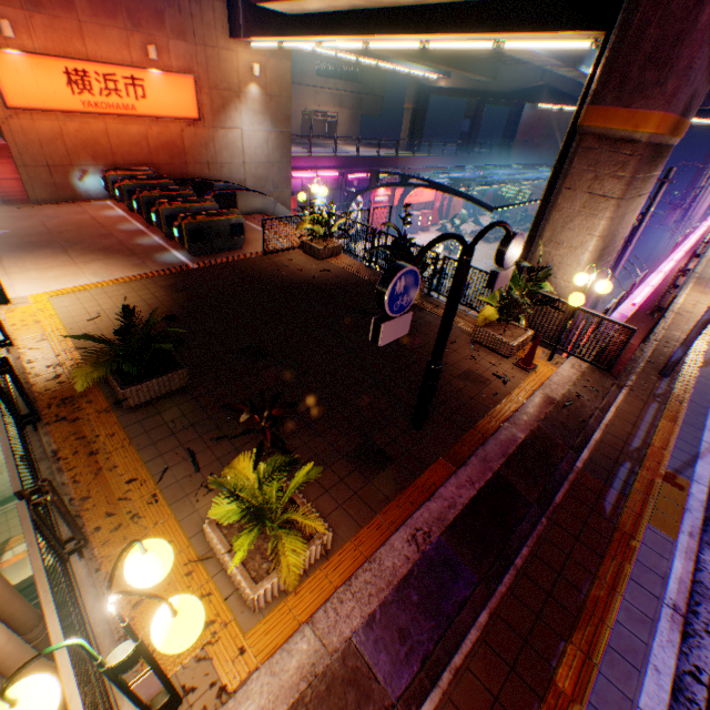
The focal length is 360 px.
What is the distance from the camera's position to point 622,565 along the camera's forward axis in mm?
4766

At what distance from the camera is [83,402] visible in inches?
231

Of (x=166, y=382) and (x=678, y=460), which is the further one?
(x=678, y=460)

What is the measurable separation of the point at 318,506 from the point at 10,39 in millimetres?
17686

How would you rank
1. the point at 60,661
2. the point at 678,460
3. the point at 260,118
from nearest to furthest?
the point at 60,661, the point at 678,460, the point at 260,118

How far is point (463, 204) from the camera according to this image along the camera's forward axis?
4350cm

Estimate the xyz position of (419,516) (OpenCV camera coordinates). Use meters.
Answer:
(0.87, 2.17, 4.78)

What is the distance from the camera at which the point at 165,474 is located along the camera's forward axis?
4.97 metres

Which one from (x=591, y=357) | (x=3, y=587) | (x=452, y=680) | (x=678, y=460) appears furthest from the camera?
(x=591, y=357)

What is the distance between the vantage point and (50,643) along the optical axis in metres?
3.52

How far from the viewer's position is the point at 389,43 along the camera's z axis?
451 inches

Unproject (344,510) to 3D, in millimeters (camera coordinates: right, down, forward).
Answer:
(-143, 2108, 4801)

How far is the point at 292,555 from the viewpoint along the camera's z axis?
3535 millimetres

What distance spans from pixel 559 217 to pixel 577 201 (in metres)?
0.47

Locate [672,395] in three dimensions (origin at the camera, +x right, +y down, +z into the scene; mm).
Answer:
(7239, 922, 8086)

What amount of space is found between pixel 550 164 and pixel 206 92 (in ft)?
139

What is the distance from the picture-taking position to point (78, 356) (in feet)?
22.3

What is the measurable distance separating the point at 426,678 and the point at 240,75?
856 inches

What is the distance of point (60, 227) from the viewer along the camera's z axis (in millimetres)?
12117

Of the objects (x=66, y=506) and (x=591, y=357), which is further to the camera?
(x=591, y=357)

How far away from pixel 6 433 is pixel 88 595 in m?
1.98

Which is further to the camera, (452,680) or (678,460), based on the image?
(678,460)

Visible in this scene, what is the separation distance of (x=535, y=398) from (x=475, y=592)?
161 inches
